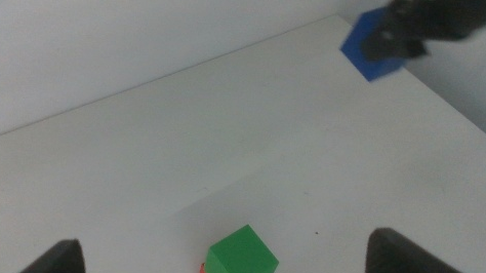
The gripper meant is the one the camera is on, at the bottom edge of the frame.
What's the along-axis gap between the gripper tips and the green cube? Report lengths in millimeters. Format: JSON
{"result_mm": 267}
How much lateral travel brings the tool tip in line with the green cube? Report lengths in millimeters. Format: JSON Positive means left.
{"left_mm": -20}
